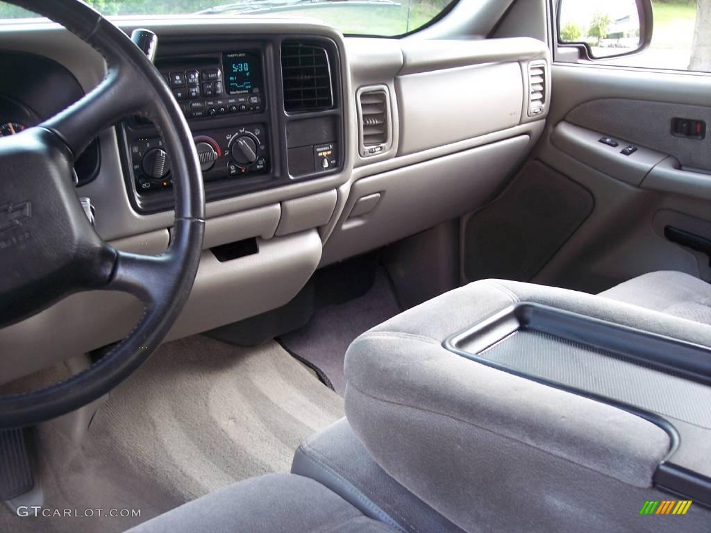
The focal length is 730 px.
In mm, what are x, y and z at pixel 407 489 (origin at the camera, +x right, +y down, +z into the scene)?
(66, 280, 918)

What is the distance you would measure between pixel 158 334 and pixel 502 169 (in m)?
1.55

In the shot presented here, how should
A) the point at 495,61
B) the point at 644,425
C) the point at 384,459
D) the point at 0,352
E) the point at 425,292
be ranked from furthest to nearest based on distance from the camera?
the point at 425,292 → the point at 495,61 → the point at 0,352 → the point at 384,459 → the point at 644,425

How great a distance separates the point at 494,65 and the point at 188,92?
1.01m

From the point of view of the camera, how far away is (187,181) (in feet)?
3.01

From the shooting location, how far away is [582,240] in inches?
87.6

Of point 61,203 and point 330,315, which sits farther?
point 330,315

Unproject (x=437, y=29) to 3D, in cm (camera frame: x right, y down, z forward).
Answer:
(24, -71, 219)

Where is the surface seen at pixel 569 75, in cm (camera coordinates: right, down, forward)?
(64, -58, 221)

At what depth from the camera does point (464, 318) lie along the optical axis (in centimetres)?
103

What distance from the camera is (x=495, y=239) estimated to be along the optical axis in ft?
7.84

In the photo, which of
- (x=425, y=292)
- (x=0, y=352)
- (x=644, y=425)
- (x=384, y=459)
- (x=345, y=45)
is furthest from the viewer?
(x=425, y=292)

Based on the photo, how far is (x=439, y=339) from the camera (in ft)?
3.19

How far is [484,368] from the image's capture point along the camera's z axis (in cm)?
88

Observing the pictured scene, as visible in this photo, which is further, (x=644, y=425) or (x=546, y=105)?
(x=546, y=105)

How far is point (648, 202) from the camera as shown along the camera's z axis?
6.81 ft

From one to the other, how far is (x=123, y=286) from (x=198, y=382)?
1090mm

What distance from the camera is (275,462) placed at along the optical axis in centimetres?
175

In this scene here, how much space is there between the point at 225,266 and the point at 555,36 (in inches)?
54.1

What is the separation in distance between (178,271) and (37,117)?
1.27ft

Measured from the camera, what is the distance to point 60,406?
808 millimetres

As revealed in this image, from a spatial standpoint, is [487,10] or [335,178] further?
[487,10]

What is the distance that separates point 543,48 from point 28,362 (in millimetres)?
1646
